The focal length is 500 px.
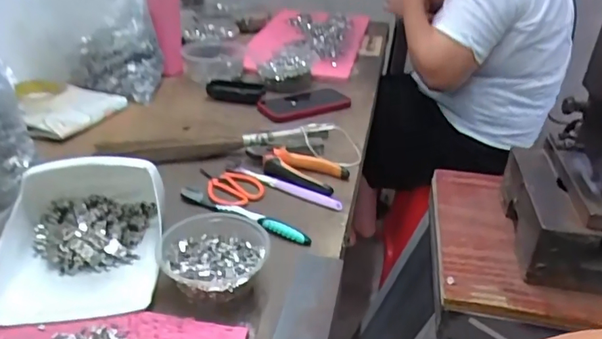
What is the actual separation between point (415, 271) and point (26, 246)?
629mm

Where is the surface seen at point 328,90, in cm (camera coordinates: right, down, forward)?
(5.5, -15.7, 99.5)

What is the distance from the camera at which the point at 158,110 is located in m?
0.905

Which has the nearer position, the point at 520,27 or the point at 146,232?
the point at 146,232

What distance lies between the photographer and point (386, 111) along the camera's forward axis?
1.184 meters

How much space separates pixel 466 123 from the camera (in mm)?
1165

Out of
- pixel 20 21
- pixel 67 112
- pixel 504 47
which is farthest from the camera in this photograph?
pixel 504 47

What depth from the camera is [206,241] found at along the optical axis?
51.6 cm

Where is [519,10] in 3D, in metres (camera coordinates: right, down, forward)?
(0.452, -0.329, 1.028)

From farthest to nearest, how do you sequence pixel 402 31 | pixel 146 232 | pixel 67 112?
pixel 402 31, pixel 67 112, pixel 146 232

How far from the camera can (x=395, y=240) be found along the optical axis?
1.460m

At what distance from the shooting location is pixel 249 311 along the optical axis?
19.00 inches

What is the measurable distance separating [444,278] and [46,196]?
46.7 cm

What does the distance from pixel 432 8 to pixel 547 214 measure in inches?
43.60

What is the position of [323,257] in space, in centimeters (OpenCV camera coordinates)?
(2.5, 9.6, 54.5)

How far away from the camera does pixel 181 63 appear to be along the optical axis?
3.287 ft

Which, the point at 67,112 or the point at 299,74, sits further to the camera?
the point at 299,74

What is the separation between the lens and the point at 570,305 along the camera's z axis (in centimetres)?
54.7

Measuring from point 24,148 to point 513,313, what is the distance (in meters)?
0.608

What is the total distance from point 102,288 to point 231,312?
12.8 cm

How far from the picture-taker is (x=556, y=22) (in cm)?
104.6

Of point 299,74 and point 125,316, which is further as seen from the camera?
point 299,74

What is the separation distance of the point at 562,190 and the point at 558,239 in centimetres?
9.3
